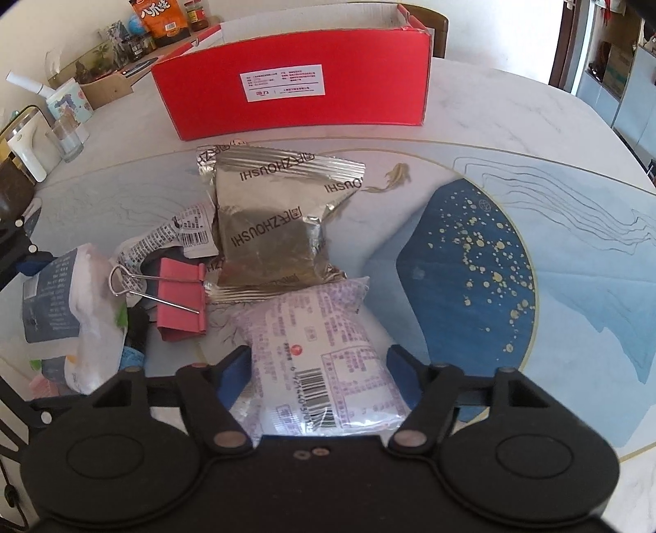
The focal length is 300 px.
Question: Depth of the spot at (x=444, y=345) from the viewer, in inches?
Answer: 6.4 inches

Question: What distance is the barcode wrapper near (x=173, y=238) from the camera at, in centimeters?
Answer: 21.0 centimeters

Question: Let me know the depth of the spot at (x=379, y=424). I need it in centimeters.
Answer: 10.8 centimeters

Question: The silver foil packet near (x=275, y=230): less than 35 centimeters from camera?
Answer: yes

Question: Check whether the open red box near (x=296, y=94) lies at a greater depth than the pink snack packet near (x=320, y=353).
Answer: yes

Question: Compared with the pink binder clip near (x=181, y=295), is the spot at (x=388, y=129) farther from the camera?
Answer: yes

